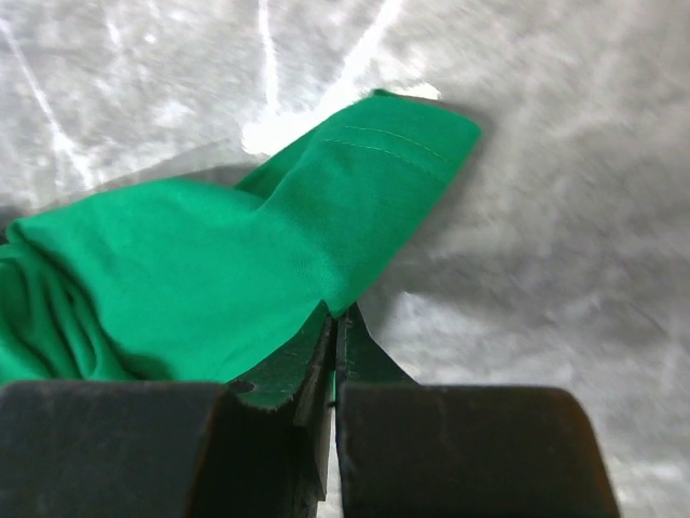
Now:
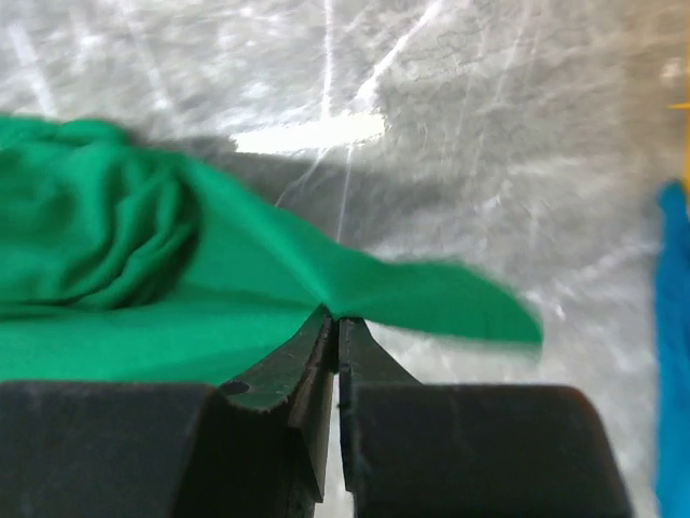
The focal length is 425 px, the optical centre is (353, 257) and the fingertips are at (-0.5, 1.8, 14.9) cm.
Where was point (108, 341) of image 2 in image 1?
out of view
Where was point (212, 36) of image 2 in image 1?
[100, 31]
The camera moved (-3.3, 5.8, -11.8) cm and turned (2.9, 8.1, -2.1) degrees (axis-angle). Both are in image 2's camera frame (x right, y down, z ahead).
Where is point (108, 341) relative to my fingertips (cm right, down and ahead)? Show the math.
Same point in image 1: out of view, so can't triangulate
Depth ~ 22.3 cm
Right of the camera ~ -13.0 cm
Down from the camera ~ 4.5 cm
Offset = (right, down, depth) - fingertips = (-13.0, 4.5, 22.3) - (-0.5, 1.8, 14.9) = (-12.5, 2.7, 7.4) cm
Would closing now pinch that exact spot? no
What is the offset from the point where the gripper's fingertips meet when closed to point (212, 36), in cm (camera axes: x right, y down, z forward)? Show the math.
Same point in image 1: (100, 31)
Lens distortion: small
With the camera's turn undone = (100, 31) rotated by (-2.9, -8.1, 2.1) degrees = (28, 26)
Disparity in x = 28 - 212 = -184 px
Pixels from centre = 28 - 353 = -325 px
Depth = (focal length * move right - pixels from centre * move ahead) / disparity = (425 * (-3.3) - (-325) * (-11.8)) / (-184) = (-1402.5 - 3835) / (-184) = -5237.5 / (-184) = 28.5 cm
Right of the camera ~ -9.6 cm
Down from the camera ~ -15.0 cm
Offset = (right, down, depth) - fingertips = (-9.6, -15.0, 28.5) - (-0.5, 1.8, 14.9) = (-9.1, -16.8, 13.6) cm
Would closing now pinch that exact spot? no
